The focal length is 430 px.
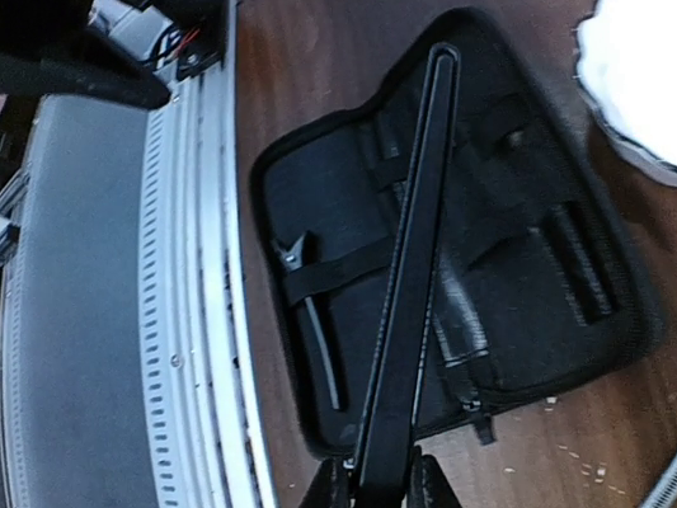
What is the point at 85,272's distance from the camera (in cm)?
44.1

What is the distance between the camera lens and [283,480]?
261 mm

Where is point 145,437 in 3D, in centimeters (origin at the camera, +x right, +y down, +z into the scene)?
(-17.1, 16.0, 33.0)

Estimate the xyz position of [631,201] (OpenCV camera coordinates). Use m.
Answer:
(0.162, -0.029, 0.199)

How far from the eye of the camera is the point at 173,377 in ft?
1.08

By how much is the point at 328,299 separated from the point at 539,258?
12.8 cm

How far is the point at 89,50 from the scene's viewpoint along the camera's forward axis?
156 mm

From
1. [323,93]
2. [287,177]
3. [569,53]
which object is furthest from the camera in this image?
[323,93]

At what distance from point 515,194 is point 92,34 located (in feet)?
0.71

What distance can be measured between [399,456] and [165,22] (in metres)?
0.63

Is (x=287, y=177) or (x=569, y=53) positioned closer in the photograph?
(x=569, y=53)

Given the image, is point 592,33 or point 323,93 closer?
point 592,33

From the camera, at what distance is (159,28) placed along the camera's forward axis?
1.714 feet

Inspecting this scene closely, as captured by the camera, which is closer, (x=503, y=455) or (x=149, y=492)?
(x=503, y=455)

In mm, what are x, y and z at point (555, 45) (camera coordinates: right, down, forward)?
(145, -142, 242)

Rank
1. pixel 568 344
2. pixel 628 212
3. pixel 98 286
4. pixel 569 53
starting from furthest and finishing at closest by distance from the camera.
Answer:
pixel 98 286 → pixel 569 53 → pixel 628 212 → pixel 568 344

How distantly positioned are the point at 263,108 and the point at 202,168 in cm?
7.9

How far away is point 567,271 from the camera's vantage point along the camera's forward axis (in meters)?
0.18

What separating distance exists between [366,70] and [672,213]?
24.0 cm

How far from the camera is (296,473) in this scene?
259mm

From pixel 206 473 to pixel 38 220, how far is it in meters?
0.51

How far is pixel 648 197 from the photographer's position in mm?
194

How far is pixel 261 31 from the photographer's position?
400 millimetres
